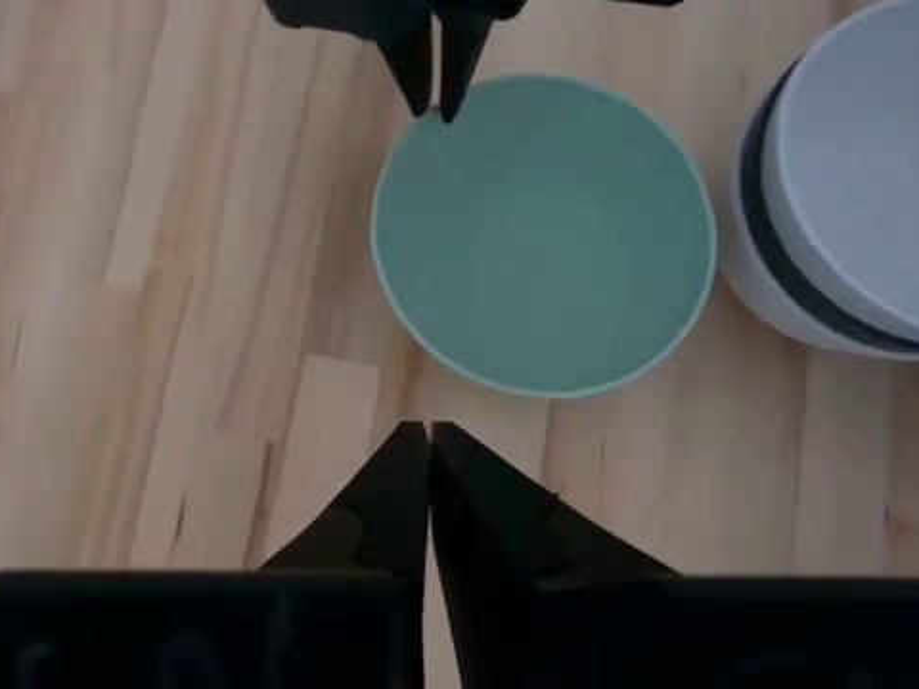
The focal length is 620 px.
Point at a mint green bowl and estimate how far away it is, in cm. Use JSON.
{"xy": [544, 242], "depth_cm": 31.3}
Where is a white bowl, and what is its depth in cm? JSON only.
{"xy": [877, 150], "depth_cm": 26.8}
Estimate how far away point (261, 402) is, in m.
0.33
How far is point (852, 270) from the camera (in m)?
0.25
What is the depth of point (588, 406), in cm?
33.4
